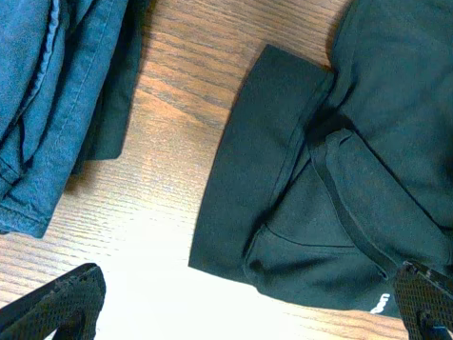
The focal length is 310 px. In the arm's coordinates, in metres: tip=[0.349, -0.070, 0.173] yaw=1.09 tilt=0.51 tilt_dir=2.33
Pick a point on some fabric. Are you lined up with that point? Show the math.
Fabric: at (378, 154)
Going straight down, the gripper lands at: (213, 211)
Offset right in the picture ≈ 0.157 m
Offset up in the picture ≈ 0.053 m
Picture right, in the arm's axes = (cos(yaw), sin(yaw)) = (cos(1.09), sin(1.09)) = (0.462, 0.887)
Picture up, in the arm's axes = (-sin(yaw), cos(yaw)) = (-0.887, 0.462)
Move = offset right · picture right + offset up · picture up = 0.157 · (0.462, 0.887) + 0.053 · (-0.887, 0.462) = (0.026, 0.164) m
New position = tip + move = (0.349, -0.070) + (0.026, 0.164) = (0.375, 0.094) m
Length of the move = √(0.026² + 0.164²) = 0.166 m
Lined up (within 0.02 m)? 0.166 ≥ 0.02, so no
